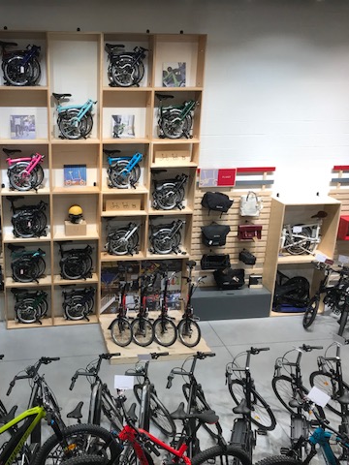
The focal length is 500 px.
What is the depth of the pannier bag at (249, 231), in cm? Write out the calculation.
Endpoints: (237, 232), (261, 232)
True size ≈ 40.4 cm
Size in the image = 261 - 237 = 24 px
Depth = focal length * true size / size in the image = 500 * 40.4 / 24 = 841.7 cm
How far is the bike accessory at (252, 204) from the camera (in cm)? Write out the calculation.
Endpoints: (250, 191), (250, 217)
True size ≈ 42.0 cm
Size in the image = 217 - 191 = 26 px
Depth = focal length * true size / size in the image = 500 * 42.0 / 26 = 807.7 cm
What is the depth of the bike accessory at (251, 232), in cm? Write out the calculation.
Endpoints: (237, 232), (261, 232)
True size ≈ 40.4 cm
Size in the image = 261 - 237 = 24 px
Depth = focal length * true size / size in the image = 500 * 40.4 / 24 = 841.7 cm
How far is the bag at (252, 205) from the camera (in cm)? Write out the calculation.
Endpoints: (250, 191), (250, 217)
True size ≈ 42.0 cm
Size in the image = 217 - 191 = 26 px
Depth = focal length * true size / size in the image = 500 * 42.0 / 26 = 807.7 cm
